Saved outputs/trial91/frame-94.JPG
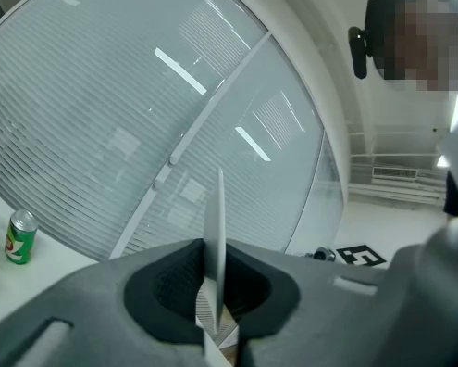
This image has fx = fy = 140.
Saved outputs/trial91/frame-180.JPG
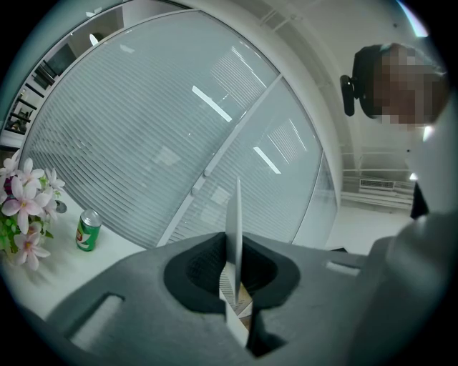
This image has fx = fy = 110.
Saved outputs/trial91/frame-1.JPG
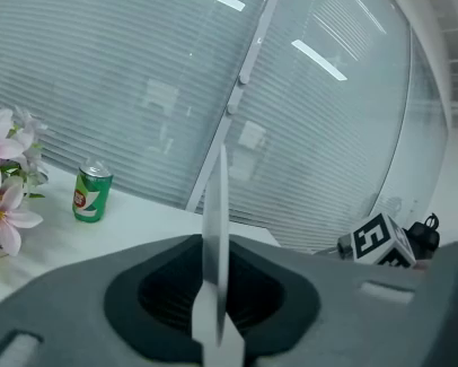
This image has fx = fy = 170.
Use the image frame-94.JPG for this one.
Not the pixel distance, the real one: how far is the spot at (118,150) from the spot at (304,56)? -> 179.8 centimetres
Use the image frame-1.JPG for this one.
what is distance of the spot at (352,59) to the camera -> 55.9 centimetres
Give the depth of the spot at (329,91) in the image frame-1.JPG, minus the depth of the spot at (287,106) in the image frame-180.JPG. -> -21.4 centimetres
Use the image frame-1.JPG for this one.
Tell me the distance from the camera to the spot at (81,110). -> 35.1 centimetres
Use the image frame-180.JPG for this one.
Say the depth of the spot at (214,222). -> 54.2 centimetres
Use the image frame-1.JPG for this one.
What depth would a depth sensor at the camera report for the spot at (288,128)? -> 57.3 centimetres
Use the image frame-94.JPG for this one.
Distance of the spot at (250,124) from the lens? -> 68.7 centimetres
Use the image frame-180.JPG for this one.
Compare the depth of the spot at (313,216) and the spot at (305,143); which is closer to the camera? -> the spot at (305,143)
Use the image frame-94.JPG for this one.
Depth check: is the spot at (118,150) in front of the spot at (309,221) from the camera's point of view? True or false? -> true
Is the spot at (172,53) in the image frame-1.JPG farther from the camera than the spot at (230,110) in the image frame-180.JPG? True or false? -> false
